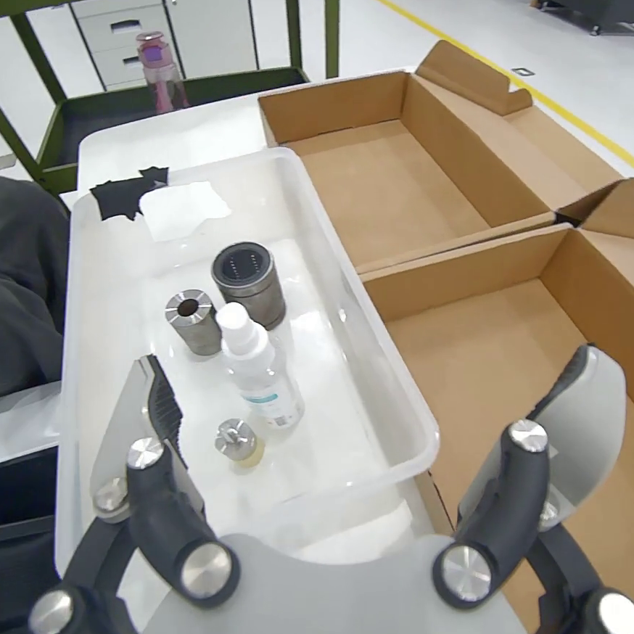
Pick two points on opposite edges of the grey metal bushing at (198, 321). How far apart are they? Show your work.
Real span ≈ 3.7 cm
Edge pixels: (180, 337), (215, 309)
Apparent span = √((215 − 180)² + (337 − 309)²) = 45 px
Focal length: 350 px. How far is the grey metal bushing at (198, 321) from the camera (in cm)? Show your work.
Distance = focal length × real span ÷ apparent span = 350 × 3.7 ÷ 45 = 28.8 cm
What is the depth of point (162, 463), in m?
0.080
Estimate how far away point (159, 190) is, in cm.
30.7
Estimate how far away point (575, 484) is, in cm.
8.1
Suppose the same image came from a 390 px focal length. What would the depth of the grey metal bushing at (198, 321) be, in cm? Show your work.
Distance = focal length × real span ÷ apparent span = 390 × 3.7 ÷ 45 = 32.1 cm
